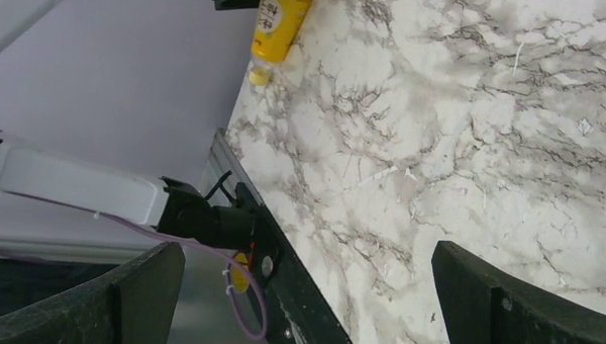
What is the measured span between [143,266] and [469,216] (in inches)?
11.04

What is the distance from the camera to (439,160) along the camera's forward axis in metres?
0.375

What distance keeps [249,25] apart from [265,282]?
46.9 cm

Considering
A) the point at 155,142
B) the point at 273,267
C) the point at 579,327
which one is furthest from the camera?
the point at 155,142

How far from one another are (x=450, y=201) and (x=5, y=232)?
0.797 m

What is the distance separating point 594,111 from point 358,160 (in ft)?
0.799

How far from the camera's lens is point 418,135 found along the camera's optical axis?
0.403 metres

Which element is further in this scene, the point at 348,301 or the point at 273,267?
the point at 273,267

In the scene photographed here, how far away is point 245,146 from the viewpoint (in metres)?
0.751

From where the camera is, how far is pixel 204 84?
83.1cm

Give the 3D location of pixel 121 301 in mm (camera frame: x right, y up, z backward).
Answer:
(-43, -30, -104)

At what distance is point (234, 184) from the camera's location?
75.9 cm

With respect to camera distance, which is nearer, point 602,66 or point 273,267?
point 602,66

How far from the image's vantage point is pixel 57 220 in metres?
0.825

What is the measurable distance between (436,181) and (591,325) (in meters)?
0.308

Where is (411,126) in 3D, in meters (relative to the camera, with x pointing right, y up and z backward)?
(0.103, 0.042, -0.412)

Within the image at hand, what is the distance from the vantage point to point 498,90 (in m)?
0.335

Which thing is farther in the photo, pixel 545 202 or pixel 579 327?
pixel 545 202

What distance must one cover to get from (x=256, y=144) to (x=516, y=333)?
2.135 feet

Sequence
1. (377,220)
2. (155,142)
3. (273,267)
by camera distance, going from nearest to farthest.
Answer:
(377,220) → (273,267) → (155,142)

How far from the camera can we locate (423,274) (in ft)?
1.204

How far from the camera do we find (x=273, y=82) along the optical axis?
692 millimetres

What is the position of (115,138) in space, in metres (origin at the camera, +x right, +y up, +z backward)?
(-0.340, 0.061, -0.816)
